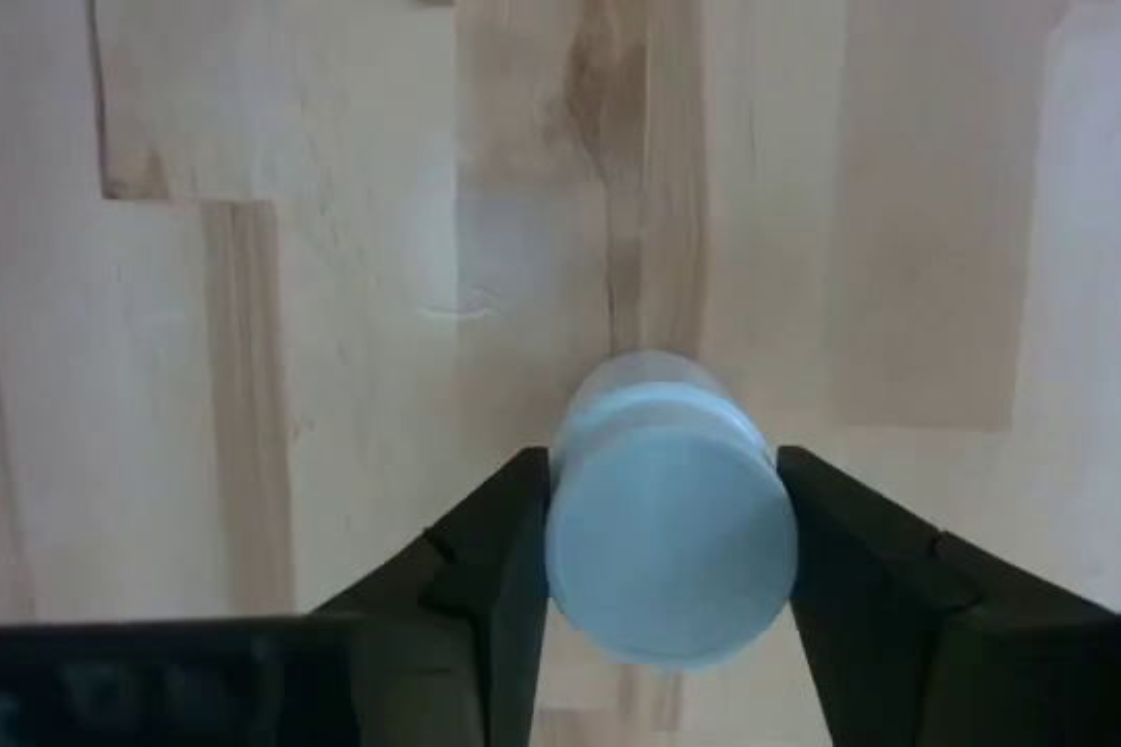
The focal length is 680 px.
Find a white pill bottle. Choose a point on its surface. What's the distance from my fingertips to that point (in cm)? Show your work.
Where the fingertips would meet: at (678, 485), depth ≈ 10.9 cm
White pill bottle: at (671, 519), depth ≈ 9.0 cm
Ahead = object depth − fingertip depth = 9.0 − 10.9 = -1.9 cm
Right of the fingertips ≈ -0.3 cm
Down from the fingertips ≈ 0.1 cm
Distance = √(ahead² + right² + down²) = √((-1.9)² + (-0.3)² + 0.1²) = 1.9 cm
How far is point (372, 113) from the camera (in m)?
0.160
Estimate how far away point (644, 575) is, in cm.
9.1
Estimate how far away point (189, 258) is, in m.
0.165
